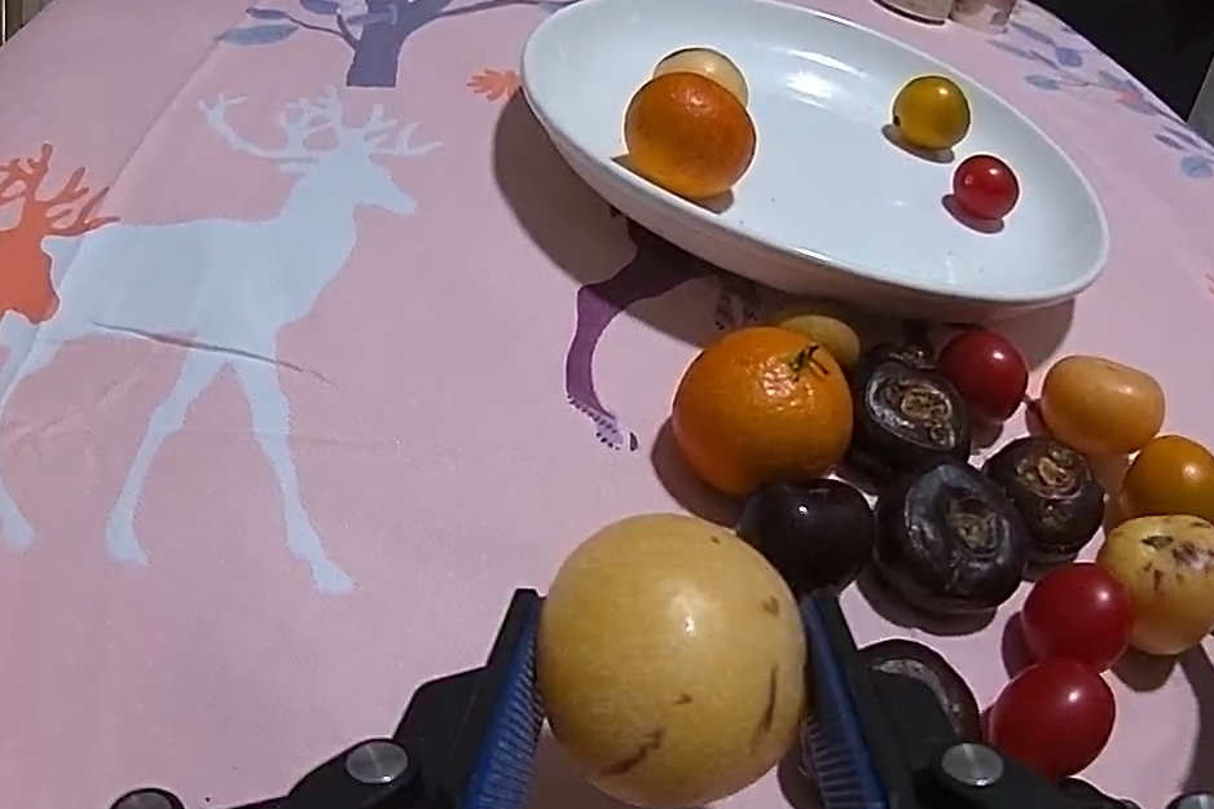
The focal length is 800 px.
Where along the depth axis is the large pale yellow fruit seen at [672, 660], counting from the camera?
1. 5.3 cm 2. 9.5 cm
2
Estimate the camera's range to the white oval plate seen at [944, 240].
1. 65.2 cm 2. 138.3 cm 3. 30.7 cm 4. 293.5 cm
3
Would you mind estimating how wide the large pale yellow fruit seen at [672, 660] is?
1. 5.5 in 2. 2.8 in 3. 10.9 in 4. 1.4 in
4
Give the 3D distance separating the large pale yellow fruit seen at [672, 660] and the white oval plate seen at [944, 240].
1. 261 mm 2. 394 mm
1
